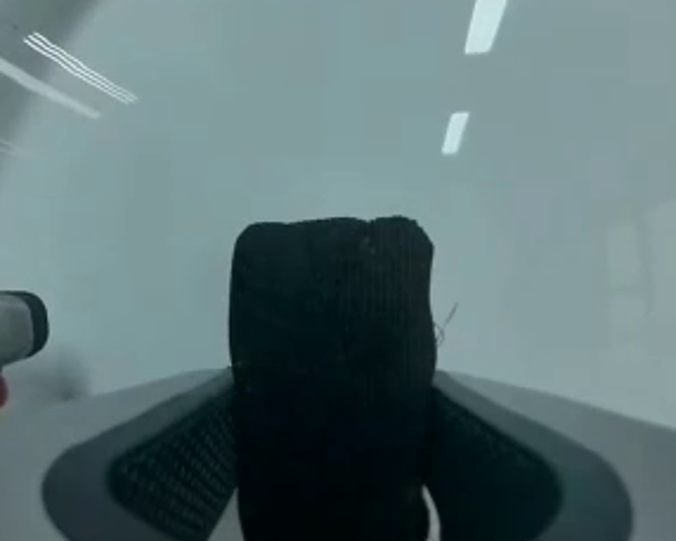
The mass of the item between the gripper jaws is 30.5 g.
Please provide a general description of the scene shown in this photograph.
A dark, ribbed item that resembles fabric is positioned between the two jaws of a gripper. Behind it is a pale, glossy surface with bright, elongated reflections. Part of a grey and black object, with a small patch of red beneath it, is visible at the left edge.

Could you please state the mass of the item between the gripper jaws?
The mass of the item is 30.5 g.

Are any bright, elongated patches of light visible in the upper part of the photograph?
Yes, bright, elongated patches of light are visible in the upper part of the photograph.

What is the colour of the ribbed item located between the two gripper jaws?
The ribbed item is black.

What's the distance from my viewpoint to the surface at (367, 150)? No need to be exact.
about 141 mm

